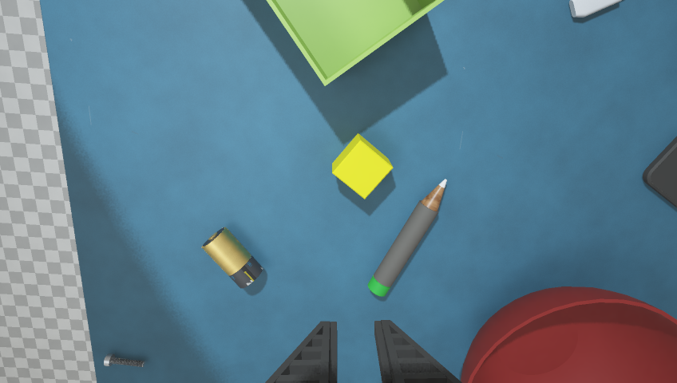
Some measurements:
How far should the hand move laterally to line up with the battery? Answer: Left 0.094m.
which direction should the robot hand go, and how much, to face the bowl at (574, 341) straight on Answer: Right 0.226m and down 0.158m.
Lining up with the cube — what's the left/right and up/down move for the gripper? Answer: Right 0.012m and up 0.024m.
